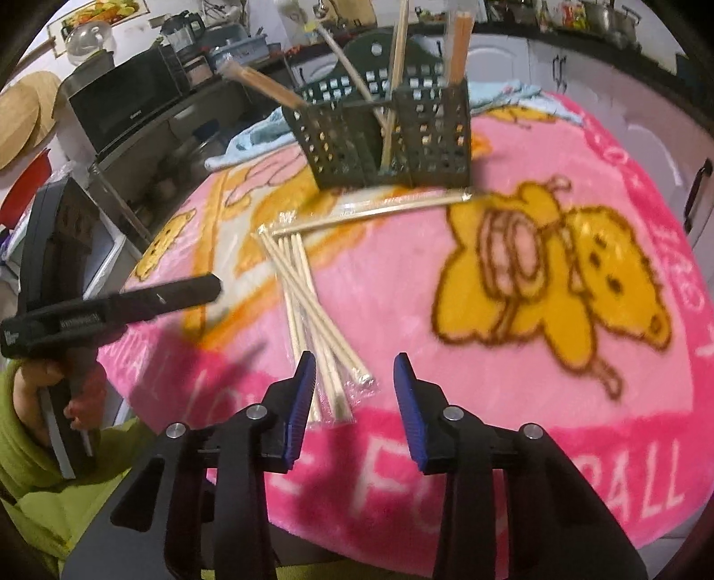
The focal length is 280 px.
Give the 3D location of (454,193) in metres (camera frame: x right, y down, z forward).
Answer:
(0.094, -0.094, 0.235)

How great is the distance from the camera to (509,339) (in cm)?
14.8

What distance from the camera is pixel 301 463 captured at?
139 mm

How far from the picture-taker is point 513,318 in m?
0.155

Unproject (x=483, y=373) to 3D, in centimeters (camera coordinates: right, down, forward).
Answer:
(7.5, 4.7, 14.2)

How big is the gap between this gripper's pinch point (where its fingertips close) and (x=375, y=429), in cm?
4.4

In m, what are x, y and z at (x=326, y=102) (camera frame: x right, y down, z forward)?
(-0.026, -0.175, 0.207)

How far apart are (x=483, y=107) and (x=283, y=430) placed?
0.506 meters

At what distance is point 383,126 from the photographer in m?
0.227

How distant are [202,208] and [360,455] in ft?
1.449

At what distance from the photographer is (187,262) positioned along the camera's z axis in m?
0.310

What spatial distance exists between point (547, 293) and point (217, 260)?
12.71 inches

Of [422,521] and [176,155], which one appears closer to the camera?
[422,521]

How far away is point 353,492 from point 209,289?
0.478ft

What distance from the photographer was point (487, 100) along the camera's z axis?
34.7cm

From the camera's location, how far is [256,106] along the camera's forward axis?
1.236m

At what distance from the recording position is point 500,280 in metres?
0.174

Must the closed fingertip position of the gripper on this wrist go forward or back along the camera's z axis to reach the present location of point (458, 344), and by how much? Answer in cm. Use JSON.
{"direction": "forward", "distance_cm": 2.8}

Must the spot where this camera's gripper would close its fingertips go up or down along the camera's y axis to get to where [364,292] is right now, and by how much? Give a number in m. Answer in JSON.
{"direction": "up", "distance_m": 0.037}

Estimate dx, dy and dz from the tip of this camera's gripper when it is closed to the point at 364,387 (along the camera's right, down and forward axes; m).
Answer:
(0.005, 0.020, 0.030)

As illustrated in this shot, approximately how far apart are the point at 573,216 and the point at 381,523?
0.279 meters

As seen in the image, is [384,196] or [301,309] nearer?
[301,309]

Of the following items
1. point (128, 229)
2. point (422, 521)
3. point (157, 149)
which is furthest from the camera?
point (157, 149)

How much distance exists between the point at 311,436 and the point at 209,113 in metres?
1.667

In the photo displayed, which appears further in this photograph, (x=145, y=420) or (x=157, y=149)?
(x=157, y=149)

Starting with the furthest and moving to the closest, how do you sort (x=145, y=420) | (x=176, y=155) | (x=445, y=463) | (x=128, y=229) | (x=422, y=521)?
(x=176, y=155) > (x=128, y=229) > (x=145, y=420) > (x=422, y=521) > (x=445, y=463)

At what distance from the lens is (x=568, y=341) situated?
0.436ft
